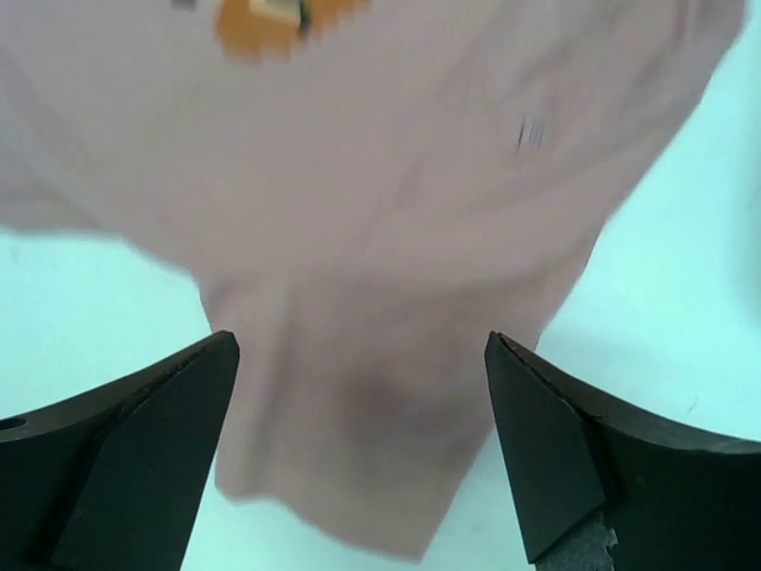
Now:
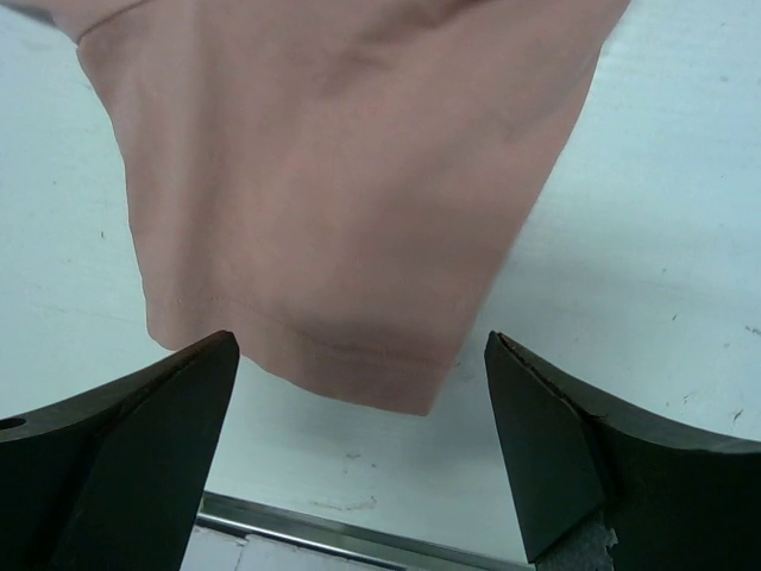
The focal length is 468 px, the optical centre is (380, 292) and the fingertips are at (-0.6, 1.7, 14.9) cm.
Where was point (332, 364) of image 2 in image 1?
[350, 516]
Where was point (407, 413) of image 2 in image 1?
[405, 561]
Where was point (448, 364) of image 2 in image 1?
[443, 514]
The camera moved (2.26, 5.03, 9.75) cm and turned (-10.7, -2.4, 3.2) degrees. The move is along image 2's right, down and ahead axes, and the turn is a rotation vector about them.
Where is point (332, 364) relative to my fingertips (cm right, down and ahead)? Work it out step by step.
In image 1: (350, 516)
Lens distortion: small
Without the rotation = (350, 516) rotated by (10.7, 2.4, -3.2) degrees = (380, 417)
Parallax in y = 417 - 364 = 53 px
Pixels from centre = 417 - 292 = 125 px
Depth = (focal length × move down - pixels from centre × move ahead) / parallax = (468 × 5.03 - 125 × 9.75) / 53 = (2354.04 - 1218.75) / 53 = 1135.29 / 53 = 21.4 cm
Right of the camera = (x - centre x) × depth / focal length = (332 - 380) × 21.4 / 468 = -2.2 cm
Down from the camera = (y - centre y) × depth / focal length = (364 - 292) × 21.4 / 468 = 3.3 cm
Offset = (right, down, depth) - fingertips = (-2.2, 3.3, 21.4) - (-0.6, 1.7, 14.9) = (-1.6, 1.6, 6.5) cm
Is that point where the fingertips would close? no
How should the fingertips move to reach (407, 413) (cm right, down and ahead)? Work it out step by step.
In image 1: (405, 561)
Lens distortion: too large to triangulate
Estimated depth ≈ 21.5 cm
Right of the camera = (x - centre x) × depth / focal length = (407 - 380) × 21.5 / 468 = 1.2 cm
Down from the camera = (y - centre y) × depth / focal length = (413 - 292) × 21.5 / 468 = 5.6 cm
Offset = (right, down, depth) - fingertips = (1.2, 5.6, 21.5) - (-0.6, 1.7, 14.9) = (1.8, 3.9, 6.6) cm
Is that point where the fingertips would close? no
